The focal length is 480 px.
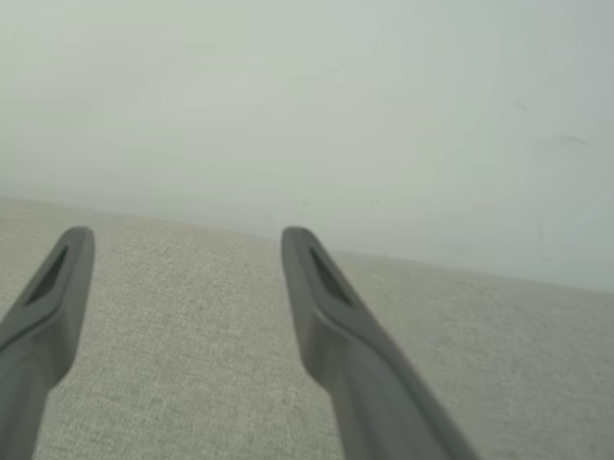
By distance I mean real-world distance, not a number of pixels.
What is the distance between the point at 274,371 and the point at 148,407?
0.225 ft

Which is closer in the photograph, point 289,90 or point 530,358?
point 530,358

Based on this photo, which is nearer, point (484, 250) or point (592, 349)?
point (592, 349)

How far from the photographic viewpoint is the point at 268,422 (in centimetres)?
22.4

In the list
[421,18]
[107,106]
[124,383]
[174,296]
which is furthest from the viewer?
[107,106]

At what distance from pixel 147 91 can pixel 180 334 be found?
13.33 inches

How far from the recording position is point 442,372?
278mm

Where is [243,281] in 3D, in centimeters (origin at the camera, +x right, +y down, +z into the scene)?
(-4.3, 3.5, 32.7)

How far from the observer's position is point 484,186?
52.8cm

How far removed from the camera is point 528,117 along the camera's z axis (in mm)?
495

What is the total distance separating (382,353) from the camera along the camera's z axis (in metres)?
0.080

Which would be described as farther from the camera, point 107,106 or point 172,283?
point 107,106

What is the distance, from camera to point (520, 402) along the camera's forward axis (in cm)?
26.9

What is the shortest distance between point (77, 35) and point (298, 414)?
46.3 cm

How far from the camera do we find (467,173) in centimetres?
52.3

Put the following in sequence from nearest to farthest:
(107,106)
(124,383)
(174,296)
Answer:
(124,383), (174,296), (107,106)

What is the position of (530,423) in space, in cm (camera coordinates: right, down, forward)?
(10.4, 9.2, 25.8)

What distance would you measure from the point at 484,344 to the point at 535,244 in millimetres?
280

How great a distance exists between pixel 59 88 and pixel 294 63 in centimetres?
27.6

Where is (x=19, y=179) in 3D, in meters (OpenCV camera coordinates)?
(-0.381, -0.068, 0.568)

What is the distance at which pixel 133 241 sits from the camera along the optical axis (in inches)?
14.10

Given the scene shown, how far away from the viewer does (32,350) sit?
0.069 m

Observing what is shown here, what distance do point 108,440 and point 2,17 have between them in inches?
20.11
